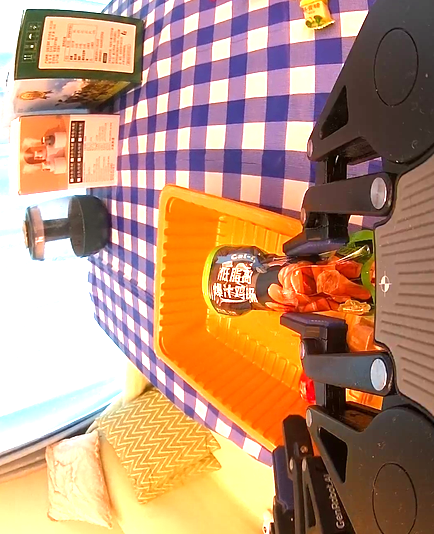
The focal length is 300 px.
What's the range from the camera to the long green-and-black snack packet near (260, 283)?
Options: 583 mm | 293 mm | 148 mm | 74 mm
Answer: 148 mm
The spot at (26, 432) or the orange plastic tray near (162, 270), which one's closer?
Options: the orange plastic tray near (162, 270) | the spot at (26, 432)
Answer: the orange plastic tray near (162, 270)
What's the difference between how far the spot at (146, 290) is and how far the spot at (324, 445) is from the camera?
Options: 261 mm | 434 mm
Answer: 434 mm
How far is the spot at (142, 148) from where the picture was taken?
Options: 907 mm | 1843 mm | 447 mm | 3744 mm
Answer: 447 mm
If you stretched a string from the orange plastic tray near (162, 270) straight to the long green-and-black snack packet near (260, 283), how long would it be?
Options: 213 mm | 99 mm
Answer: 213 mm
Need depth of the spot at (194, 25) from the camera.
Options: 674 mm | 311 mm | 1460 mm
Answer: 311 mm
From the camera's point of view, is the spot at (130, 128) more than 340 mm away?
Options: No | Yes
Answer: Yes
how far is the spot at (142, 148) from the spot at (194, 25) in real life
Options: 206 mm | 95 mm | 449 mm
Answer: 206 mm
